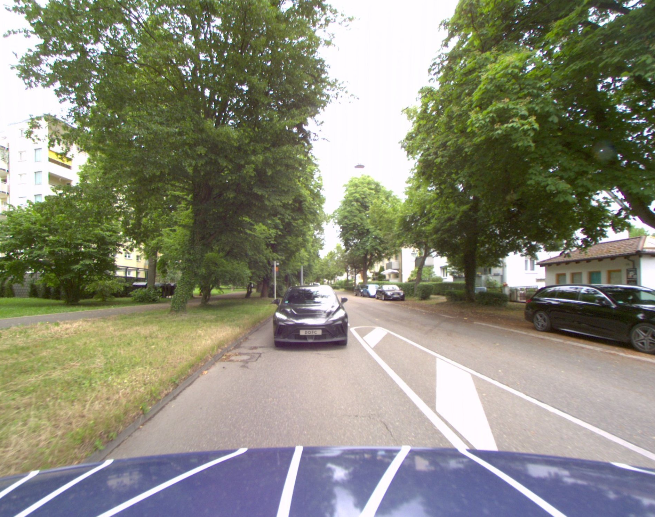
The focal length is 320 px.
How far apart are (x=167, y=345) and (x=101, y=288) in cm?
1852

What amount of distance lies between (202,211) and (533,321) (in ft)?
35.0

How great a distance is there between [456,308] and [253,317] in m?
12.2

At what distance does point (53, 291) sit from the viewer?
810 inches

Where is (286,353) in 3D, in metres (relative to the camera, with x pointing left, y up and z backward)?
(1.00, -2.29, -7.37)

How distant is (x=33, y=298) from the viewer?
2008 centimetres

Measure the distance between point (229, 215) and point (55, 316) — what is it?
852 cm

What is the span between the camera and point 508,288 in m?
23.4

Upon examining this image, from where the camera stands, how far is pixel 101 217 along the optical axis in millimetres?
11195

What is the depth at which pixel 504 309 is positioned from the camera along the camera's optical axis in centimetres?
1694

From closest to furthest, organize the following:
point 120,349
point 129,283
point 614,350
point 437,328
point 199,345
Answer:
point 120,349 → point 199,345 → point 614,350 → point 437,328 → point 129,283

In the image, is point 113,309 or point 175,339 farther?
point 113,309

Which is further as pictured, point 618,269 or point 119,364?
point 618,269

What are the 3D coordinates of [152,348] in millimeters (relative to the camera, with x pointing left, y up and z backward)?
(3746, -1910, -6280)

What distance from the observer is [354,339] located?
9.21 m

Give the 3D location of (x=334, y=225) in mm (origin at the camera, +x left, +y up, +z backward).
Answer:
(-729, 4517, -45161)

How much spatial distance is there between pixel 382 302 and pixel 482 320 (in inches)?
486

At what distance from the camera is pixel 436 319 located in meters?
13.8

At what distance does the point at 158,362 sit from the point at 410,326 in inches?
352

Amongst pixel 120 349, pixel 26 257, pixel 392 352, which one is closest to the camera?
pixel 120 349

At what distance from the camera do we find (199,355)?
20.6ft

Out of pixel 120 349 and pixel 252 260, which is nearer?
pixel 120 349

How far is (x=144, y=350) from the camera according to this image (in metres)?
6.01
